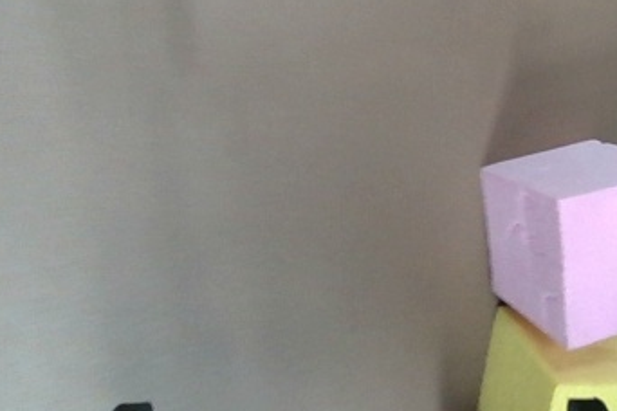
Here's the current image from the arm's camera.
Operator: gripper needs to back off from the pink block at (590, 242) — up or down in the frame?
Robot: down
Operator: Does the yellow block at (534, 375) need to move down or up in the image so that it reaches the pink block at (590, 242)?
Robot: up
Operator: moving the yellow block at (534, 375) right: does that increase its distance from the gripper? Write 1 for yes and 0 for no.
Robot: 1
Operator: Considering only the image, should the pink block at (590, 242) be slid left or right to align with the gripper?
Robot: left
